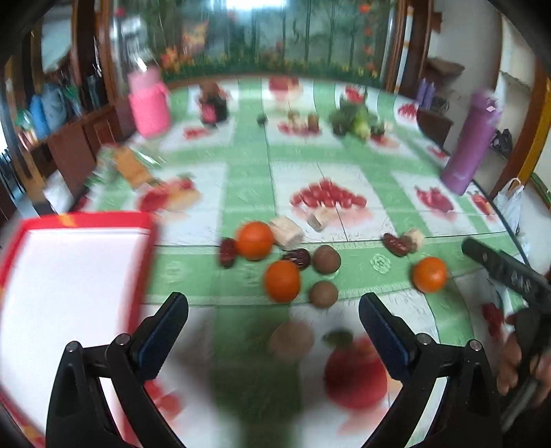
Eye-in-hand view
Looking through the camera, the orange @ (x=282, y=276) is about 14.6 cm away.
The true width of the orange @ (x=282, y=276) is 2.6 cm.
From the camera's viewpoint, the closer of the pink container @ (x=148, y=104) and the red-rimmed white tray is the red-rimmed white tray.
